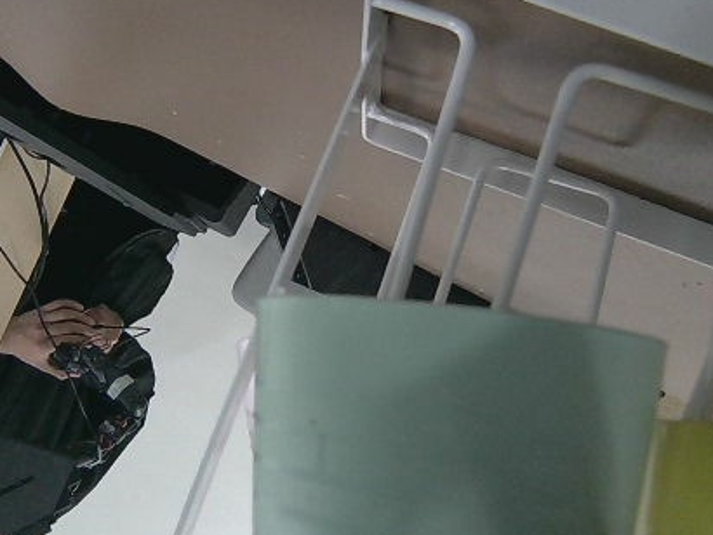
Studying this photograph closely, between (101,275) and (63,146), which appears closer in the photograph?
(63,146)

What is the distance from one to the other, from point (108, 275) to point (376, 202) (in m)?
1.070

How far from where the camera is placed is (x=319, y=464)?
129 mm

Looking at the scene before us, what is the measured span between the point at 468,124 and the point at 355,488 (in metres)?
0.177

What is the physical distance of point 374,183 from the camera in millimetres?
405

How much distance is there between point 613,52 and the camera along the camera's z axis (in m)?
0.196

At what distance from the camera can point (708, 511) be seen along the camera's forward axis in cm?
14.1

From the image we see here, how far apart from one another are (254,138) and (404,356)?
0.297 m

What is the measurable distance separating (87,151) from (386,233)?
0.196 metres

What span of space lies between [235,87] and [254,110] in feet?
0.075

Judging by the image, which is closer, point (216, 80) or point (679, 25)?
point (679, 25)

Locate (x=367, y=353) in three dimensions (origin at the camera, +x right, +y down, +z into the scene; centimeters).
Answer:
(0.2, 1.3, 12.6)

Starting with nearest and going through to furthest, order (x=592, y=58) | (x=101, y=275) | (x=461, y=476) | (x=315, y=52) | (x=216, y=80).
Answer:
(x=461, y=476)
(x=592, y=58)
(x=315, y=52)
(x=216, y=80)
(x=101, y=275)

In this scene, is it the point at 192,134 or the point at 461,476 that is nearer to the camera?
the point at 461,476

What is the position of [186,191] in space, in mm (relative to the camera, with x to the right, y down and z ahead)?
(-115, -52, 544)

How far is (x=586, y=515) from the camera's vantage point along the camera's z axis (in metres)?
0.128

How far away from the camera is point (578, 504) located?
0.127 meters

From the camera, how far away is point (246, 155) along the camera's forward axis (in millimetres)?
450

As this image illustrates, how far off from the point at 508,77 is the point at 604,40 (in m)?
0.042

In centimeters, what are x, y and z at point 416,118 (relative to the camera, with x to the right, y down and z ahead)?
(2.1, -5.3, 28.8)

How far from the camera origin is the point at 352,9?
22.7cm

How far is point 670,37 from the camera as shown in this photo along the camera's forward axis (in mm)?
158

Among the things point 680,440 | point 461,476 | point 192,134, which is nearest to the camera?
point 461,476
